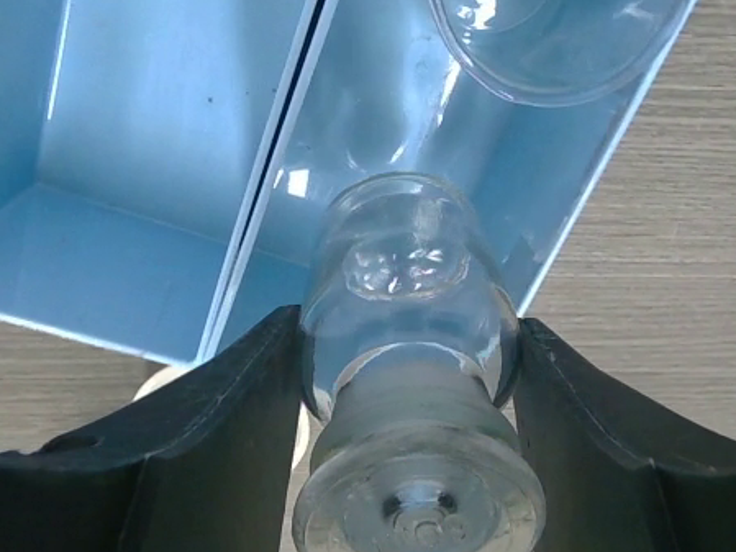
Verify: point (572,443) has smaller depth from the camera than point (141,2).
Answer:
Yes
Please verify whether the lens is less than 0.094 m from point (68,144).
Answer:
No
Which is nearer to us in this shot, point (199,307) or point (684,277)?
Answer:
Point (199,307)
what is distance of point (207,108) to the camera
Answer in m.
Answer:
Approximately 0.209 m
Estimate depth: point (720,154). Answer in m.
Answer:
Approximately 0.219 m
